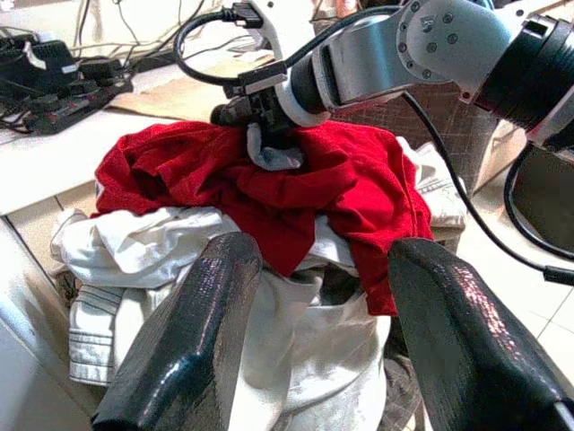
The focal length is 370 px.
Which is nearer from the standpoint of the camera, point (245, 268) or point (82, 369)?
point (245, 268)

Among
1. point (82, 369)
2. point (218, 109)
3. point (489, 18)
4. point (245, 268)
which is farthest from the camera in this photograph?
point (218, 109)

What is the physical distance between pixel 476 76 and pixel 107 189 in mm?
295

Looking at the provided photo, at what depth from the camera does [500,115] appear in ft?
0.685

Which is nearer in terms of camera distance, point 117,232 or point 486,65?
point 486,65

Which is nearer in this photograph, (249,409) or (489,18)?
(489,18)

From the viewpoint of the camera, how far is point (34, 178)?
539 millimetres

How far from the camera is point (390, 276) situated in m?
0.102

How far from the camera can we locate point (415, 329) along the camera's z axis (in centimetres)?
8.3

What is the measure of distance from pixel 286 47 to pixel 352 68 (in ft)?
0.215

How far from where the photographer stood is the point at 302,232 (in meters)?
0.277

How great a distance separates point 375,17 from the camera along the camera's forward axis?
0.727ft

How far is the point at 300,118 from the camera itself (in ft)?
0.934

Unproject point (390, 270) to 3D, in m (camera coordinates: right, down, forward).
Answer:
(0.028, 0.015, 0.101)

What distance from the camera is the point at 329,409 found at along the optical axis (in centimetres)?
34.3

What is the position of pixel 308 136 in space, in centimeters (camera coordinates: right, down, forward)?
(1.5, -6.6, 31.3)

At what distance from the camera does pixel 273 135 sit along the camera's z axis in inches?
12.04

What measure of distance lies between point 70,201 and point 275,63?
1.400 ft

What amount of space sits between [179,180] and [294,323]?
0.151 m

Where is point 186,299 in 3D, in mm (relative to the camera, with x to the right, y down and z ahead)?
(-19, 15, 65)

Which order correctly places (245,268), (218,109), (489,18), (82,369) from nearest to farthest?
(245,268)
(489,18)
(82,369)
(218,109)

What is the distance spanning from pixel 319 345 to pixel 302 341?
2.4cm

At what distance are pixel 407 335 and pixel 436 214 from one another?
29.3 centimetres
